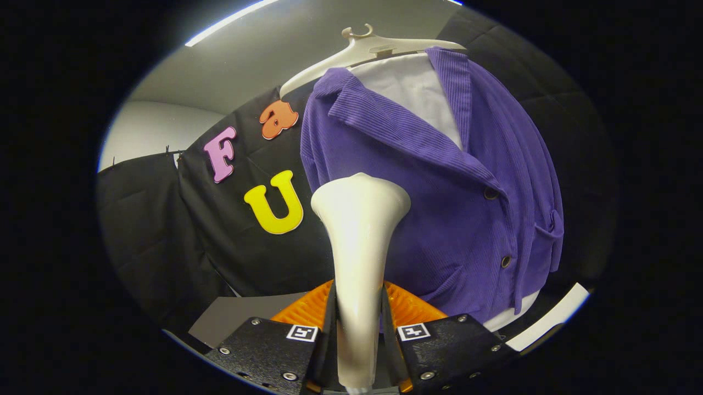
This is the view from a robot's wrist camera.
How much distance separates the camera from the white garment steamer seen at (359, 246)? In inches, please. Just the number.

4.9

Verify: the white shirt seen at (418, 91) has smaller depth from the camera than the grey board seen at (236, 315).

yes

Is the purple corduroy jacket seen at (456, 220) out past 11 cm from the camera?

yes

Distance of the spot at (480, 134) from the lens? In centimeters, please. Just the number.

17.4

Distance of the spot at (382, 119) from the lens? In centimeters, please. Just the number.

18.4

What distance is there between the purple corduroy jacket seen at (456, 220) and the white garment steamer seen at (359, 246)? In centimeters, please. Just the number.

15.4

